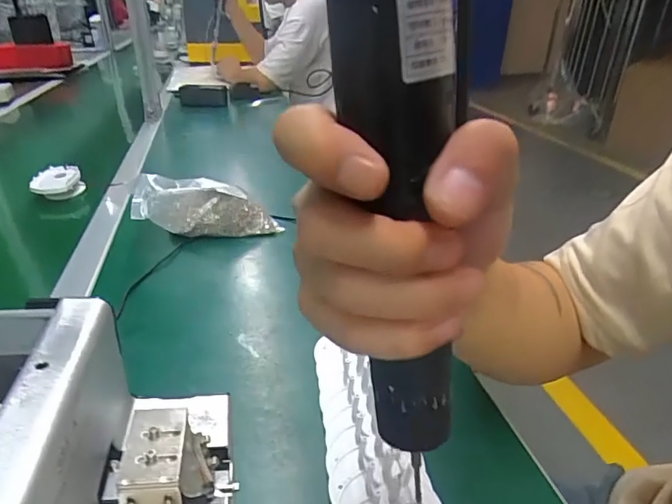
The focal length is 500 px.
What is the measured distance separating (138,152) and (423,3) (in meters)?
1.048

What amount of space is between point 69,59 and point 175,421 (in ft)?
7.222

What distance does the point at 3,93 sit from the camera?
1411mm

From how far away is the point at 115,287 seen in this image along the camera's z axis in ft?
2.080

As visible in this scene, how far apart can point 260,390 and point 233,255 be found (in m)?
0.255

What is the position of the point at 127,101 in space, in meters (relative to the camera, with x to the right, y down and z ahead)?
(-0.820, -0.585, 1.953)

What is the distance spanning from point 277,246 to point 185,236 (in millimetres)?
116

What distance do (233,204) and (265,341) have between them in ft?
0.797

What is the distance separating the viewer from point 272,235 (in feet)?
2.098

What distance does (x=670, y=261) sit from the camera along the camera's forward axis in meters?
0.310

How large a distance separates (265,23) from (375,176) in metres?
2.375

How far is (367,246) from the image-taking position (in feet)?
0.533

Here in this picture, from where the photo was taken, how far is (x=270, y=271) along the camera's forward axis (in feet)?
1.840

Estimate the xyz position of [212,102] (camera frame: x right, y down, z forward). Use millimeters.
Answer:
(-340, -401, 1373)

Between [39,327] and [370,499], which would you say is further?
[370,499]

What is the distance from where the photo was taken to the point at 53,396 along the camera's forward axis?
17.0 centimetres

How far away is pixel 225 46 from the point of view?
2.083 meters

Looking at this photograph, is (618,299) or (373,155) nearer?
(373,155)

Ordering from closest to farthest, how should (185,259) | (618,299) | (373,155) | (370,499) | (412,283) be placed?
(373,155) → (412,283) → (370,499) → (618,299) → (185,259)

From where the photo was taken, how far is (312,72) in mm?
1614

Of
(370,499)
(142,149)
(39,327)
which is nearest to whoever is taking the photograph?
(39,327)

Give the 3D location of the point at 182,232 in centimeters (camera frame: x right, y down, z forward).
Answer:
(-19.3, -2.4, 61.4)

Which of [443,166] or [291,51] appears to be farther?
[291,51]
